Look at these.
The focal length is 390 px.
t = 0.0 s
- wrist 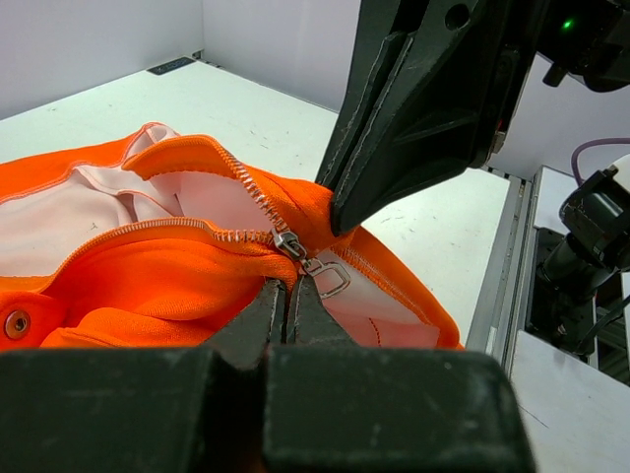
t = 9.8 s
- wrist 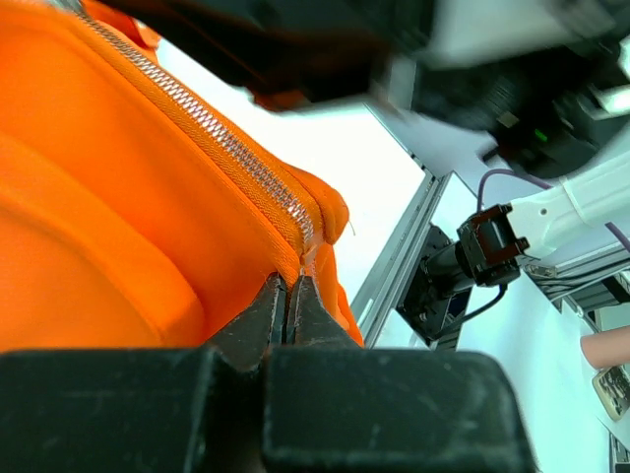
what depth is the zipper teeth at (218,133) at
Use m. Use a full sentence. In camera coordinates, the zipper teeth at (218,133) has a depth of 0.146 meters.
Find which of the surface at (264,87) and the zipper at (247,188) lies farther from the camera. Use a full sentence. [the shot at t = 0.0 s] Comparing how far the surface at (264,87) and the zipper at (247,188) are from the camera, the farther is the surface at (264,87).
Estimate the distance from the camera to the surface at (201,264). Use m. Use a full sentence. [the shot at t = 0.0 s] The camera is separated from the surface at (201,264) by 0.164 meters.
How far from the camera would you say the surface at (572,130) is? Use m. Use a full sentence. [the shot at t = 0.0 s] The surface at (572,130) appears at a camera distance of 0.634 meters.
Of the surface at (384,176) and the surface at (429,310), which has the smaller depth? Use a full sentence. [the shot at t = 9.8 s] For the surface at (384,176) versus the surface at (429,310), closer to the camera is the surface at (429,310).
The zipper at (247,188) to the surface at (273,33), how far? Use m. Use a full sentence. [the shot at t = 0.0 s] Taking depth into account, the zipper at (247,188) and the surface at (273,33) are 0.744 meters apart.
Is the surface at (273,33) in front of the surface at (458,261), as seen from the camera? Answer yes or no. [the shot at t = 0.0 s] no
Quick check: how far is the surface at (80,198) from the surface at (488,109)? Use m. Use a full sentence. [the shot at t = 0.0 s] A string stretched from the surface at (80,198) to the surface at (488,109) would measure 0.468 meters.
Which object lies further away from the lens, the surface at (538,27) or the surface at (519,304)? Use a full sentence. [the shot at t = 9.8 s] From the camera's viewpoint, the farther of the surface at (538,27) and the surface at (519,304) is the surface at (519,304).
